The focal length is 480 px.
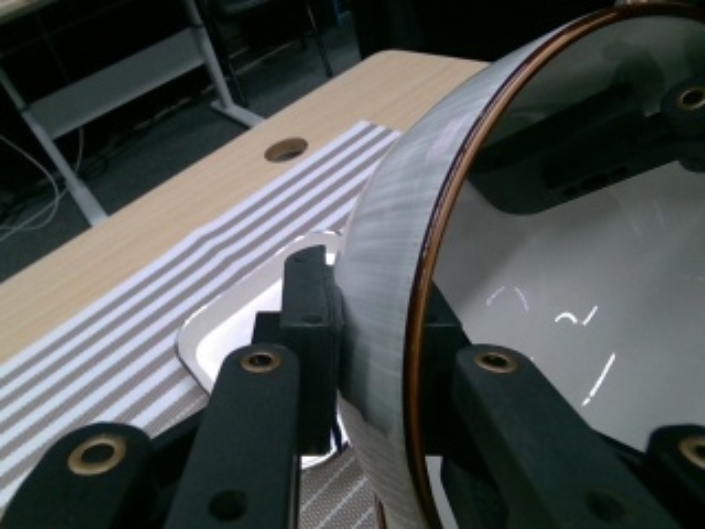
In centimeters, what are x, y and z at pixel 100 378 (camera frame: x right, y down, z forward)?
(-18.5, 8.3, 33.5)

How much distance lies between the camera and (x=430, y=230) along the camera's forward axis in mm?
72

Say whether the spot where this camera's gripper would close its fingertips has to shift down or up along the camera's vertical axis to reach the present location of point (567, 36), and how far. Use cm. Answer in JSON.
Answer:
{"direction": "up", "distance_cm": 4.6}

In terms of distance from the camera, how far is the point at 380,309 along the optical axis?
0.255 ft

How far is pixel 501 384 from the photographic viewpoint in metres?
0.066

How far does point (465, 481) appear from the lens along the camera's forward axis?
0.229 ft

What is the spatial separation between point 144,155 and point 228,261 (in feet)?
6.220

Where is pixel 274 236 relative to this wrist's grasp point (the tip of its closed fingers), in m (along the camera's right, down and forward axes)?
(-0.068, -0.032, 0.302)

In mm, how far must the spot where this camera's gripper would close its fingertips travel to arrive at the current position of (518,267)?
68

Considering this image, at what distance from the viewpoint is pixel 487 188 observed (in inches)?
4.17

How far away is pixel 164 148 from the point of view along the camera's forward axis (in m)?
2.055

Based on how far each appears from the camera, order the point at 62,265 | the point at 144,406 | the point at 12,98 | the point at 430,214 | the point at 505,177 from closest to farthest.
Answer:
1. the point at 430,214
2. the point at 505,177
3. the point at 144,406
4. the point at 62,265
5. the point at 12,98

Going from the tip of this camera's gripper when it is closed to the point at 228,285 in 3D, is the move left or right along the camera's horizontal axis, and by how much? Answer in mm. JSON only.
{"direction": "left", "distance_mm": 100}

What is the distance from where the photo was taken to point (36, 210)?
184.1 centimetres

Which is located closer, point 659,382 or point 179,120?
point 659,382

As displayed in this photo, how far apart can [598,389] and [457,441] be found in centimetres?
9.7

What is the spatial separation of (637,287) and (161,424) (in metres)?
0.271

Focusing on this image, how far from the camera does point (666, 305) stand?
153 mm

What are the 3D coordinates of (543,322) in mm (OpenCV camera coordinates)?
(60, 19, 158)

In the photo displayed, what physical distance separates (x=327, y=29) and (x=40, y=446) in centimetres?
278.6

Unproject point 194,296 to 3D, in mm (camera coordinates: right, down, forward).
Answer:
(-129, 26, 380)

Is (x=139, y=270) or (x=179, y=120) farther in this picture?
(x=179, y=120)

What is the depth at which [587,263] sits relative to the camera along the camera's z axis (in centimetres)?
15.7

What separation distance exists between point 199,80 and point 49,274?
2.162 m

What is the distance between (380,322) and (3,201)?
2.341 meters

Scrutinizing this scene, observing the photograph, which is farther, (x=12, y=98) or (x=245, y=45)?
(x=245, y=45)

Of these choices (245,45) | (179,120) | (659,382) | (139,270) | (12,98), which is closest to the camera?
(659,382)
